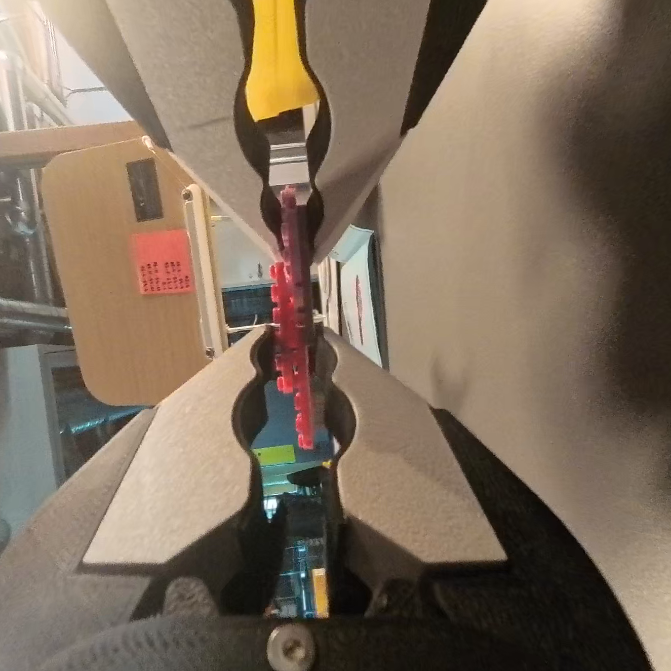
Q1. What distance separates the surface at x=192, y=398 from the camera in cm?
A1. roughly 9.5 centimetres

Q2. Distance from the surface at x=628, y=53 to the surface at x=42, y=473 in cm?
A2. roughly 342.1 centimetres

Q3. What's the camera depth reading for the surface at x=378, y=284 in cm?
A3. roughly 30.1 centimetres

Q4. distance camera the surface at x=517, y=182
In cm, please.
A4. roughly 13.0 centimetres

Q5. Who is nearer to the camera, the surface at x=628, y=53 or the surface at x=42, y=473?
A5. the surface at x=628, y=53

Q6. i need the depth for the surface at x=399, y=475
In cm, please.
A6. roughly 7.8 centimetres

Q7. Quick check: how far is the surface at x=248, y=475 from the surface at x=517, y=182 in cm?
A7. roughly 11.4 centimetres

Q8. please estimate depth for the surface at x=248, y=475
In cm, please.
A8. roughly 7.5 centimetres

